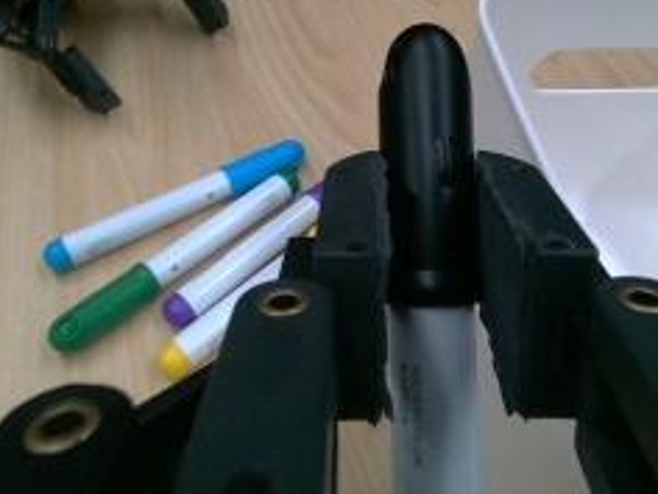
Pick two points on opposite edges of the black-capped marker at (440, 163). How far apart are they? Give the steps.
True size ≈ 1.4 cm
Opposite edges: (389, 167), (473, 162)
Size in the image = sqrt((473 - 389)^2 + (167 - 162)^2) = 84 px
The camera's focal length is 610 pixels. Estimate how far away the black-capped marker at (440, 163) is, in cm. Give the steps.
Depth = focal length * true size / size in the image = 610 * 1.4 / 84 = 10.2 cm
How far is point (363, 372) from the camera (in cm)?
7.5
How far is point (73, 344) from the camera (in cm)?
24.6
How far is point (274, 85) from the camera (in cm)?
37.9
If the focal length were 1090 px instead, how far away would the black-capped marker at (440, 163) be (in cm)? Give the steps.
Depth = focal length * true size / size in the image = 1090 * 1.4 / 84 = 18.2 cm
